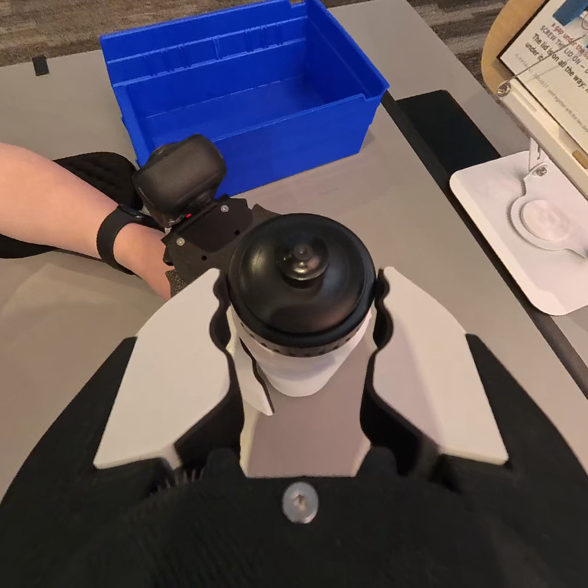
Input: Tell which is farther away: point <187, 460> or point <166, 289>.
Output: point <166, 289>
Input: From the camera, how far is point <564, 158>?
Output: approx. 25.3 cm
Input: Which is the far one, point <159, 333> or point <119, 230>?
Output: point <119, 230>
